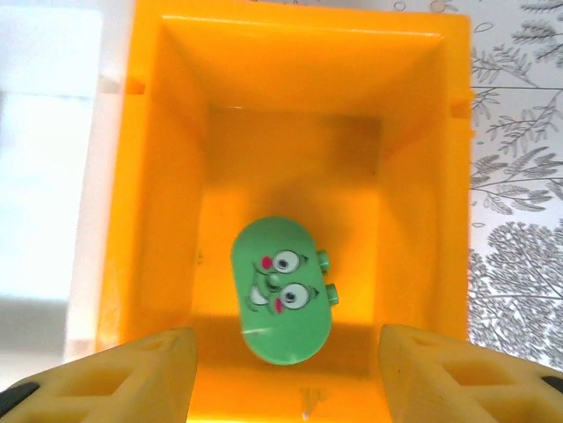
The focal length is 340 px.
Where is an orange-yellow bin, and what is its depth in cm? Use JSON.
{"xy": [159, 176], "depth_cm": 12.9}
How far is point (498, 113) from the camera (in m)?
0.20
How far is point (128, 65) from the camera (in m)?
0.12
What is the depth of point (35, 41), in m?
0.14
